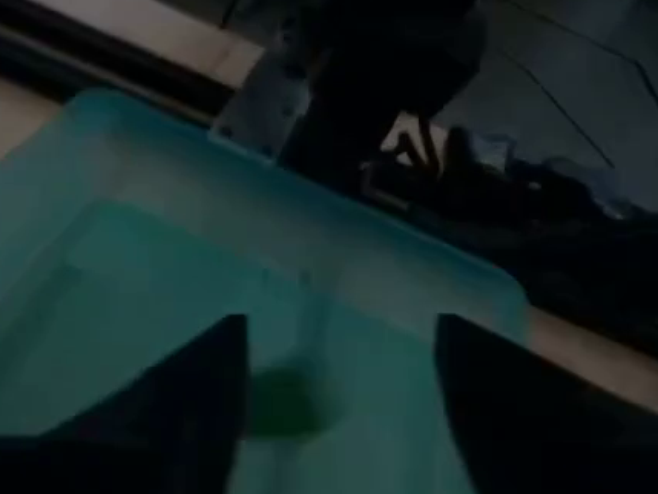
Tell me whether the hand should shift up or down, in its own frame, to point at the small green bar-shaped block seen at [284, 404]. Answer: The gripper should go down.
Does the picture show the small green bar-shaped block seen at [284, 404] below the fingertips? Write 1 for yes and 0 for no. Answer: 1.
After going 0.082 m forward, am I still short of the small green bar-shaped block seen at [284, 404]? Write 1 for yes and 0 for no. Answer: 1
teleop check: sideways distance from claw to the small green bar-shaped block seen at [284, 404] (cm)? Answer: Should be 1.8 cm to the left.
